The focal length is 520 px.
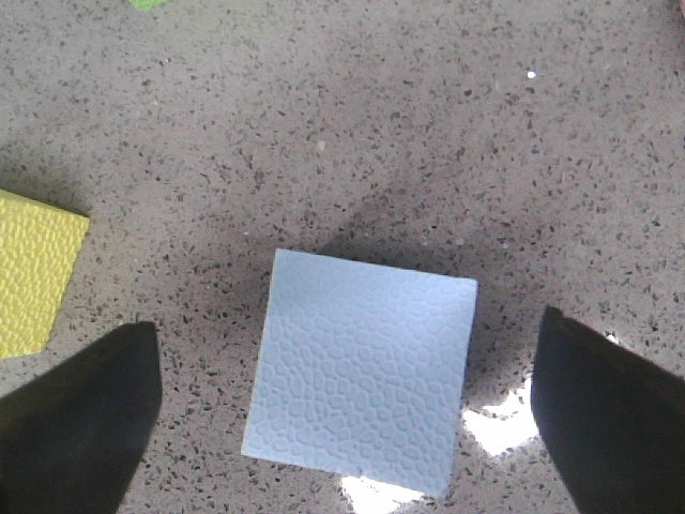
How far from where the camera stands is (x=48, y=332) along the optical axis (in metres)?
0.22

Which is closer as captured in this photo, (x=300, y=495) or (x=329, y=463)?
(x=329, y=463)

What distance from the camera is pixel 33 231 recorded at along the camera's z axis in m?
0.20

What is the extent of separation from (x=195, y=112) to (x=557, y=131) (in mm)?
151

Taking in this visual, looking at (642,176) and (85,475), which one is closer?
(85,475)

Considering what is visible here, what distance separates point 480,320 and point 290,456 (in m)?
0.09

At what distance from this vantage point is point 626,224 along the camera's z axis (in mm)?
202

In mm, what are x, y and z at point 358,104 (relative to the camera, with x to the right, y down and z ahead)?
(6, -54, 221)

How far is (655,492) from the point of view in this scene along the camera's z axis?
0.229 feet

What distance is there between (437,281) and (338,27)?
132 millimetres

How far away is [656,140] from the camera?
0.670 ft

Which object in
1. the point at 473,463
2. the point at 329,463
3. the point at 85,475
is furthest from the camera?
the point at 473,463

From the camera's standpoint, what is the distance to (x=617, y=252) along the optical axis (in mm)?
201

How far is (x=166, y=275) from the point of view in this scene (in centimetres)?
22.2

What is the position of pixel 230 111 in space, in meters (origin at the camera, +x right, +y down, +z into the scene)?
(-0.049, -0.053, 0.228)

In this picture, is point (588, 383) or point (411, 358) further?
point (411, 358)

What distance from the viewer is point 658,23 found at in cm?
20.9

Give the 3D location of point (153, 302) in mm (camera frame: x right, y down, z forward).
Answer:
(-80, 29, 221)

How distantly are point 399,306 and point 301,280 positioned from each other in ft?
0.10

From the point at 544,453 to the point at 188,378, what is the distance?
0.461ft

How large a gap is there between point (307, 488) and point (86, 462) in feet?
0.48

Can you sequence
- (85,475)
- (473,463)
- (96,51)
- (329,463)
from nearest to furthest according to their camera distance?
(85,475), (329,463), (473,463), (96,51)

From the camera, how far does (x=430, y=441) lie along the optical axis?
143 mm
